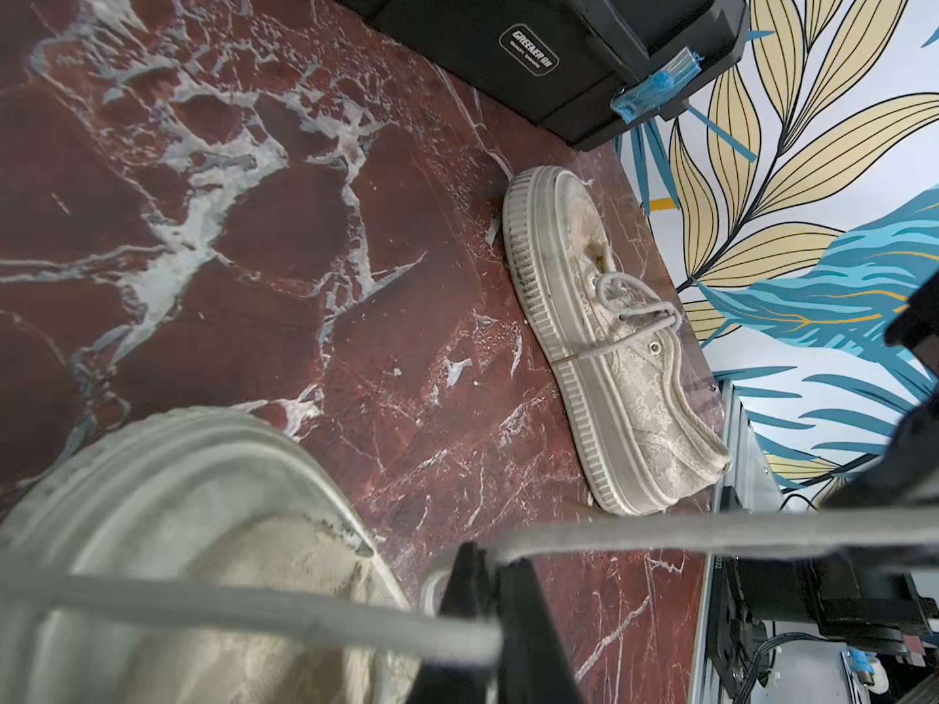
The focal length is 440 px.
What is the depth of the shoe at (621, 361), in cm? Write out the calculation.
Actual size ~ 23.5 cm
Edges: (547, 166), (675, 502)
Size in the image = sqrt((675 - 547)**2 + (502 - 166)**2) = 360 px
Depth = focal length * actual size / size in the image = 440 * 23.5 / 360 = 28.7 cm
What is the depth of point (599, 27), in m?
0.303
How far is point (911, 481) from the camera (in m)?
0.079
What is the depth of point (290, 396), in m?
0.176
